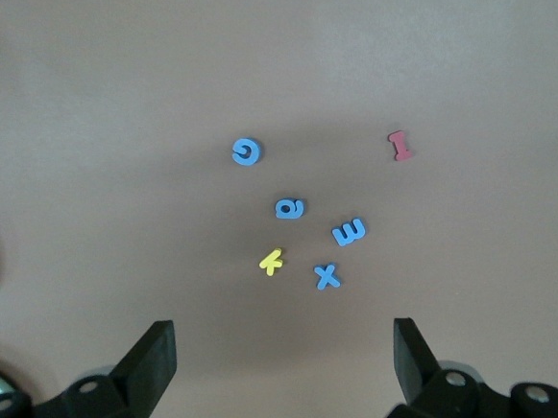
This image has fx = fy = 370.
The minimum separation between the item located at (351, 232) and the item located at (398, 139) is 8 centimetres.
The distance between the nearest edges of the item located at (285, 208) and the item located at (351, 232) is 4 centimetres.
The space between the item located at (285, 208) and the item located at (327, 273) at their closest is 7 centimetres.
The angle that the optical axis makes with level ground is 69 deg.
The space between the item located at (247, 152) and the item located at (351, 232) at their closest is 12 centimetres.
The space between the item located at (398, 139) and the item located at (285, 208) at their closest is 12 centimetres.
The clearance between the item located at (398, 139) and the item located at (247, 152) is 15 centimetres.
